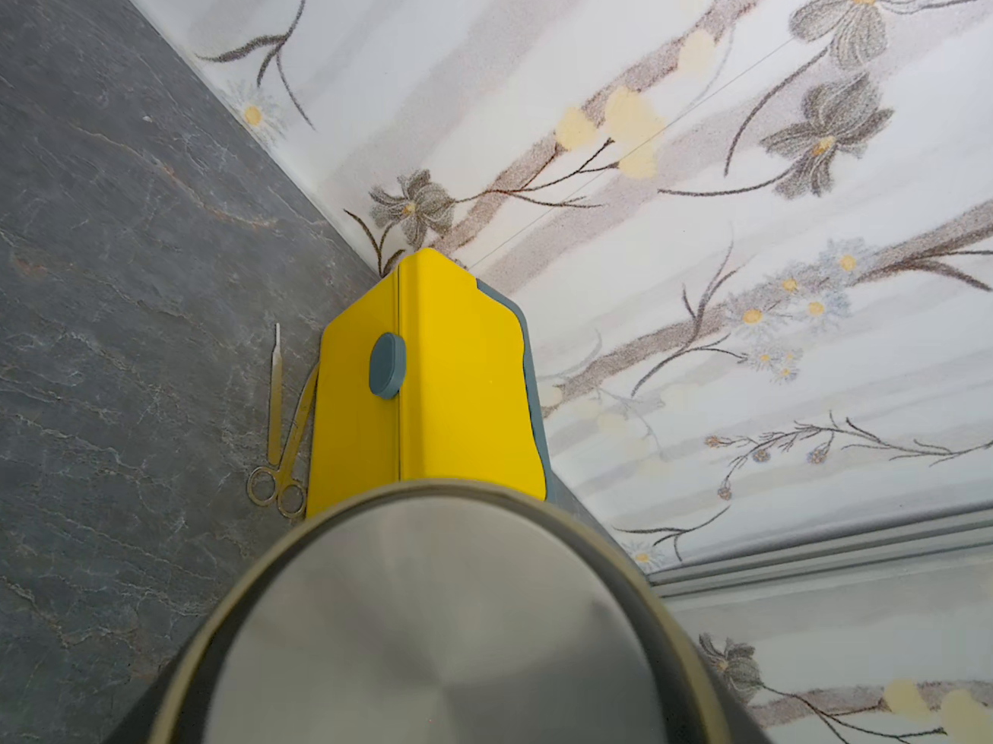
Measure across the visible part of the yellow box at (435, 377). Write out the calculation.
Physical size ≈ 18.5 cm
Endpoints: (318, 386), (532, 370)
Size in pixels = √((532 − 318)² + (386 − 370)²) = 215 px
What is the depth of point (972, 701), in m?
0.532
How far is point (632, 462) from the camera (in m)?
0.714
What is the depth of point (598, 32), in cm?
44.7
